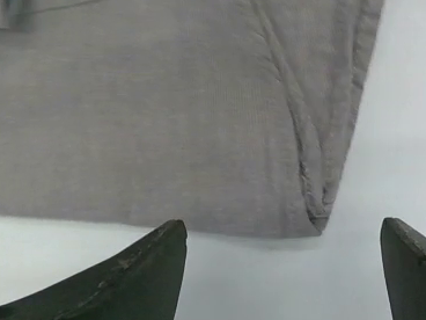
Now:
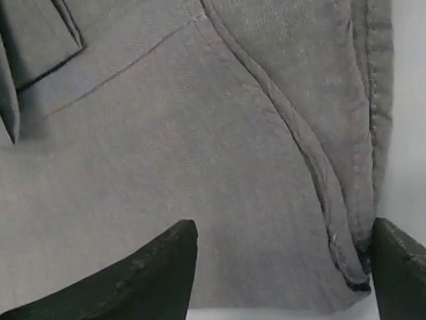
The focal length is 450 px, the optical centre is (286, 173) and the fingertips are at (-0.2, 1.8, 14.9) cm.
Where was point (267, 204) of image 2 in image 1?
[243, 138]
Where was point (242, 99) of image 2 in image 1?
[245, 42]
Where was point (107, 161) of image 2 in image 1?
[93, 69]
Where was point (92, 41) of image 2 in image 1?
out of view
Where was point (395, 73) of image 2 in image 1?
[372, 55]
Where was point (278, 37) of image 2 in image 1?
[288, 0]
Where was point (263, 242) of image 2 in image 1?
[232, 170]
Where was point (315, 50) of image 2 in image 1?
[315, 19]
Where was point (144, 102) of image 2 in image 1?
[150, 23]
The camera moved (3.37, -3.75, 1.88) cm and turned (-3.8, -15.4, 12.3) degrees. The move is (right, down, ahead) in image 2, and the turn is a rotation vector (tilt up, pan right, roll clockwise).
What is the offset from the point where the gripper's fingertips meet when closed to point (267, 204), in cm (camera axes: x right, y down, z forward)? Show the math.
Match in image 1: (243, 138)
Lens distortion: small
Corrected for the turn = (243, 138) rotated by (3.8, 15.4, -12.3) degrees = (354, 104)
Shift in y = 104 − 204 = -100 px
Pixels from centre = 104 − 173 = -69 px
Depth = (focal length × move down − pixels from centre × move ahead) / shift = (450 × (-3.75) − (-69) × 1.88) / (-100) = (-1687.5 − (-129.72)) / (-100) = -1557.78 / (-100) = 15.6 cm
Right of the camera = (x − centre x) × depth / focal length = (267 − 286) × 15.6 / 450 = -0.7 cm
Down from the camera = (y − centre y) × depth / focal length = (204 − 173) × 15.6 / 450 = 1.1 cm
Offset = (right, down, depth) − fingertips = (-0.7, 1.1, 15.6) − (-0.2, 1.8, 14.9) = (-0.5, -0.7, 0.7) cm
Is that point where the fingertips would close? maybe
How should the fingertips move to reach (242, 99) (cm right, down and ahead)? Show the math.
Match in image 1: (245, 42)
Lens distortion: small
Corrected for the turn = (245, 42) rotated by (3.8, 15.4, -12.3) degrees = (335, 7)
Shift in x = 335 − 242 = 93 px
Pixels from centre = 335 − 286 = 49 px
Depth = (focal length × move right − pixels from centre × move ahead) / shift = (450 × 3.37 − 49 × 1.88) / 93 = (1516.5 − 92.12) / 93 = 1424.38 / 93 = 15.3 cm
Right of the camera = (x − centre x) × depth / focal length = (242 − 286) × 15.3 / 450 = -1.5 cm
Down from the camera = (y − centre y) × depth / focal length = (99 − 173) × 15.3 / 450 = -2.5 cm
Offset = (right, down, depth) − fingertips = (-1.5, -2.5, 15.3) − (-0.2, 1.8, 14.9) = (-1.3, -4.3, 0.4) cm
Is that point where the fingertips would close? no
